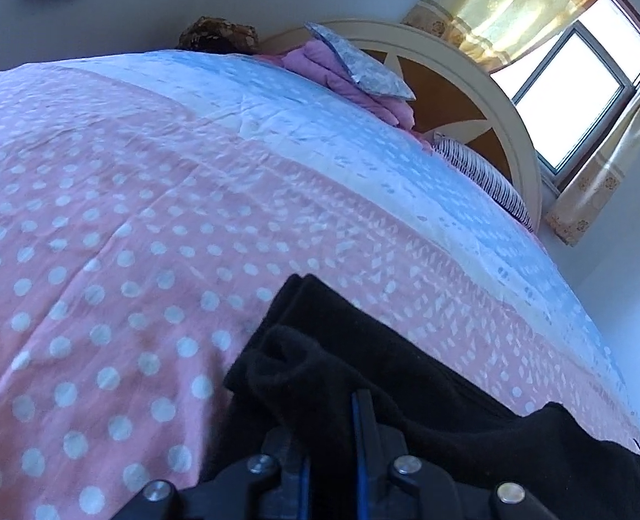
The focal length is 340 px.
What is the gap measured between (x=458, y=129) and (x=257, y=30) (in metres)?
1.172

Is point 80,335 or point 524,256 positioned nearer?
point 80,335

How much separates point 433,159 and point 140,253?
1128mm

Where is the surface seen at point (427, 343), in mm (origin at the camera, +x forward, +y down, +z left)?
(234, 60, -79)

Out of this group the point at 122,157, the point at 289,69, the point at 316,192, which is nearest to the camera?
the point at 122,157

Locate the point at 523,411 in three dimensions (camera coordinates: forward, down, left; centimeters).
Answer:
(23.1, 12.5, -17.7)

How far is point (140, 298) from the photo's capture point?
0.134 meters

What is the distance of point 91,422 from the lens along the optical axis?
0.086 metres

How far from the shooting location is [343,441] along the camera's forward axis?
8.4 centimetres

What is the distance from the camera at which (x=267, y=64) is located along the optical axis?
37.85 inches

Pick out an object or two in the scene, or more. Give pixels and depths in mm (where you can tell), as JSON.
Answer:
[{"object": "curtained window", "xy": [576, 87]}, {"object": "pink polka-dot bedspread", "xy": [43, 268]}, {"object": "round headboard", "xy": [477, 98], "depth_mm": 1471}, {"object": "striped pillow", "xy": [483, 175], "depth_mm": 1399}, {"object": "grey pillow", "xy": [362, 62], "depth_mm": 1150}]

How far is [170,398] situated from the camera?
10.9 centimetres

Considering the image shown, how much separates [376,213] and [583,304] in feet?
7.292

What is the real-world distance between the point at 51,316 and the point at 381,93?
1.290 meters

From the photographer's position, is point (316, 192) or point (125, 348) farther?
point (316, 192)

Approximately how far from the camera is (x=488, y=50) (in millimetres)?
1370

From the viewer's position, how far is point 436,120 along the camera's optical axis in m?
1.585

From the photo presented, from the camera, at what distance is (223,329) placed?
14.6 cm
